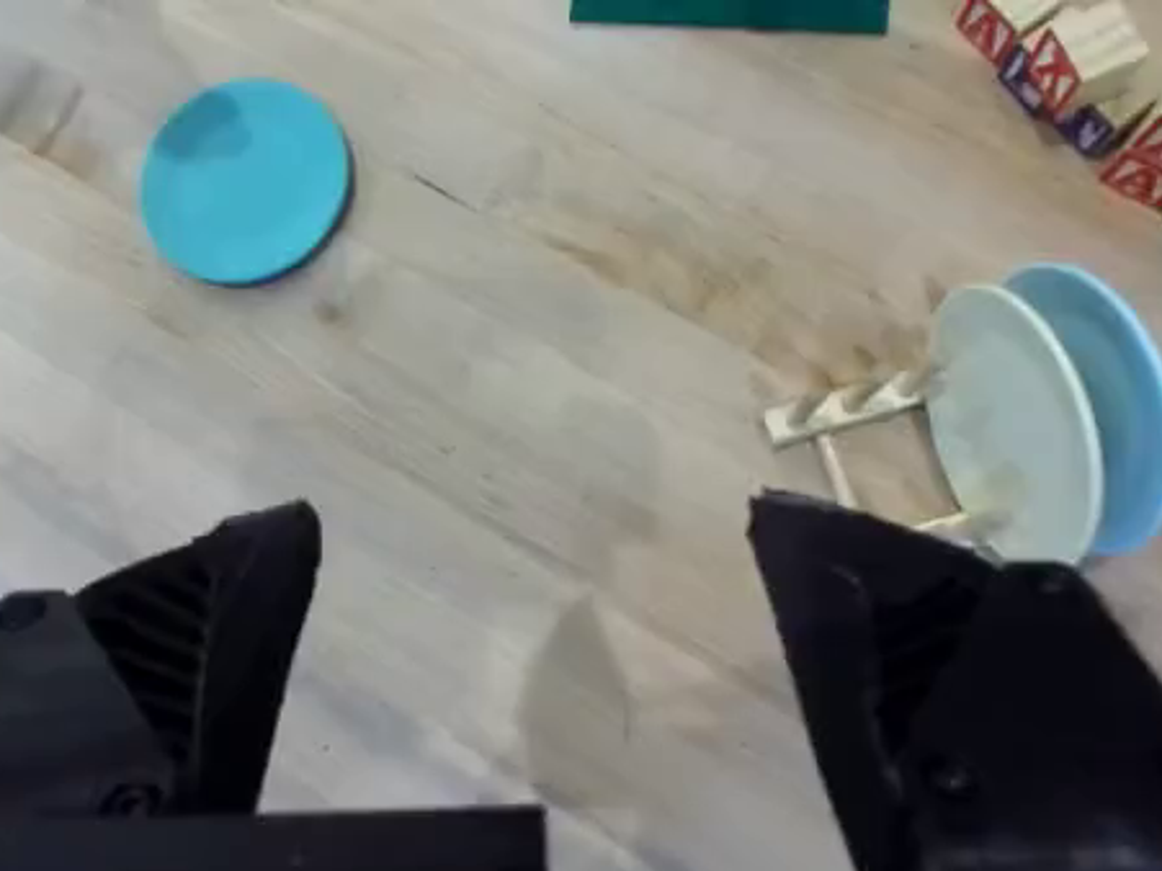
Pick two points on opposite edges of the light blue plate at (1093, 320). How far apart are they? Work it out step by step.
True size ≈ 9.9 cm
Opposite edges: (1065, 265), (1154, 534)
Apparent size = √((1154 - 1065)² + (534 - 265)²) = 283 px
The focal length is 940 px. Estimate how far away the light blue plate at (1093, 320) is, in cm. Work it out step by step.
Distance from the camera = focal length × true size / apparent size = 940 × 9.9 / 283 = 32.9 cm
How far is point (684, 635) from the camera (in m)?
0.429
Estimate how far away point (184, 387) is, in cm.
48.6
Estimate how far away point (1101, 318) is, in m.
0.330
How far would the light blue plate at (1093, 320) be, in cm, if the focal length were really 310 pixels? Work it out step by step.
Distance from the camera = focal length × true size / apparent size = 310 × 9.9 / 283 = 10.8 cm
